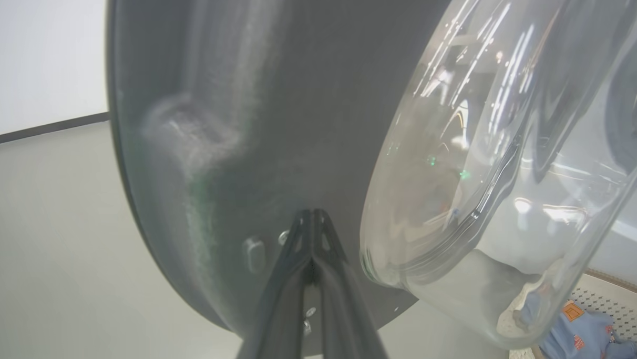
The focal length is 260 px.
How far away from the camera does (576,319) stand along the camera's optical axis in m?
0.416

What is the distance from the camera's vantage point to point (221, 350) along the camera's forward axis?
1.570ft

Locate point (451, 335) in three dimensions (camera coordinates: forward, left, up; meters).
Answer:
(0.492, -0.265, -0.311)

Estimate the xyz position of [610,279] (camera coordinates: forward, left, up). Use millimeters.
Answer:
(411, -511, -174)

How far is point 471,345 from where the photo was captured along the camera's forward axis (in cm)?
47.5

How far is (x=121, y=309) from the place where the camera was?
53.0cm

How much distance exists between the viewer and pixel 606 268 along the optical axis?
16.55 inches

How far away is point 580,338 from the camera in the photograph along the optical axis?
1.301 ft

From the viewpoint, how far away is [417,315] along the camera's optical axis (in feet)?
1.732

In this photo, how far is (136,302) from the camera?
0.542m

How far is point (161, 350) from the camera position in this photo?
0.486 metres

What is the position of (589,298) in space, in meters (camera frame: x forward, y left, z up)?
(0.429, -0.492, -0.215)
